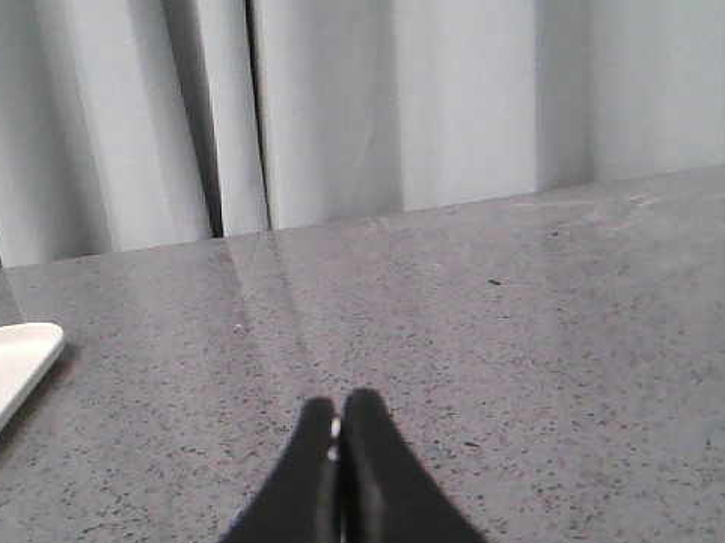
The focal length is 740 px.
[request] Determine whether the surface at column 24, row 192 is located at a distance greater than 60 in from the camera.
[reply] no
[request] Determine whether the surface at column 621, row 462 is located at a distance greater than 20 in from the camera.
[reply] no
[request] Determine whether the surface at column 635, row 414 is located at a distance greater than 6 in from the camera.
[reply] yes
[request] Determine whether the surface at column 617, row 121 is located at a distance greater than 20 in from the camera.
[reply] yes
[request] Determine whether the surface at column 508, row 56 is located at a distance greater than 14 in from the camera.
[reply] yes
